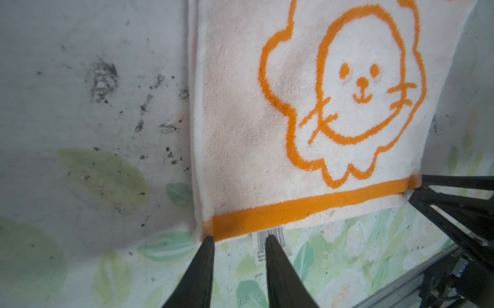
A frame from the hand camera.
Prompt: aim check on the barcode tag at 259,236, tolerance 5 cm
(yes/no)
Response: Yes

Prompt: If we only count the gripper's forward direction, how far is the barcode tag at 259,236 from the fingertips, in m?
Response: 0.031 m

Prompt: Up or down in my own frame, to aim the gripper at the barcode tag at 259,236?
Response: Down

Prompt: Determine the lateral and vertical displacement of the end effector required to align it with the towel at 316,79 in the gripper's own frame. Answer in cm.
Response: Right by 4.9 cm / up by 7.5 cm

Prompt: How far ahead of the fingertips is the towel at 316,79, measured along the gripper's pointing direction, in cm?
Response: 5.4 cm

